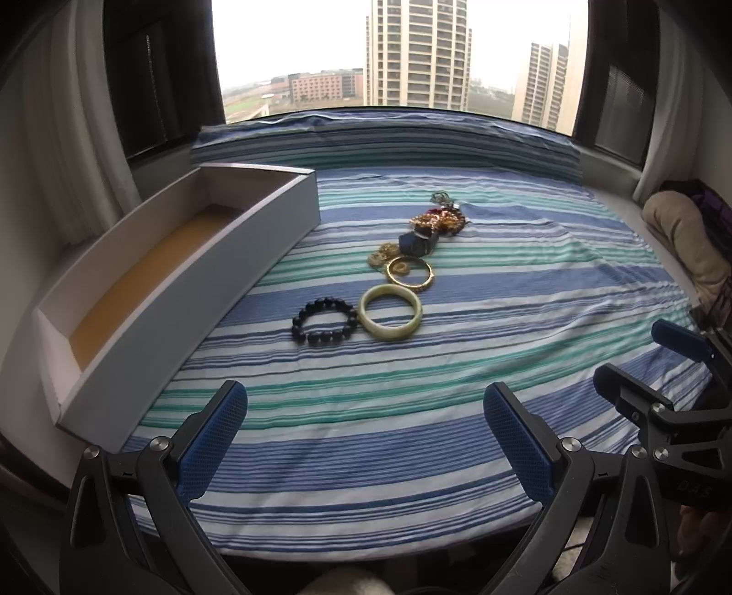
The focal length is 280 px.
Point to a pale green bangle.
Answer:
(390,312)

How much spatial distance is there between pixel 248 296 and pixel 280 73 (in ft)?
2.333

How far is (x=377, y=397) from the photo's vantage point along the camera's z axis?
0.272 meters

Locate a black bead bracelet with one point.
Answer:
(325, 320)

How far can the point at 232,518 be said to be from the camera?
0.180m

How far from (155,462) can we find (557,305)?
0.455 m

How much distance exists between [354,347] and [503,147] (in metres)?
0.725

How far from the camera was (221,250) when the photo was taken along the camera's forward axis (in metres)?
0.301

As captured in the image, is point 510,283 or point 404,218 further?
point 404,218

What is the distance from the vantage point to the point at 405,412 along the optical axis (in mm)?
259

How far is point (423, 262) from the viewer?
1.319 feet

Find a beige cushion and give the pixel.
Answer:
(686,247)

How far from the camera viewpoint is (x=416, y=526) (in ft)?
0.601

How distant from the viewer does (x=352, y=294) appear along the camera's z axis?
0.365 metres

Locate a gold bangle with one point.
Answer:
[407,273]

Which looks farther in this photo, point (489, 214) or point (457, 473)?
point (489, 214)

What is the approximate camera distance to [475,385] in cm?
27.6

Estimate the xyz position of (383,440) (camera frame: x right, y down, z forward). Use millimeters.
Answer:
(18, 129, 241)

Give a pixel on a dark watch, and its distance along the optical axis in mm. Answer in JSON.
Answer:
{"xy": [417, 242], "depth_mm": 396}

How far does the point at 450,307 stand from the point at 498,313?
6.7cm

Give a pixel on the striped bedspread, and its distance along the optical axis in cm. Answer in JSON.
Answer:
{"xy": [503, 320], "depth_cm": 33.2}

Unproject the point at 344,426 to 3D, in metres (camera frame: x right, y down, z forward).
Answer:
(-0.018, 0.118, 0.251)

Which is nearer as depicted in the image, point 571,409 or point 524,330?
point 571,409
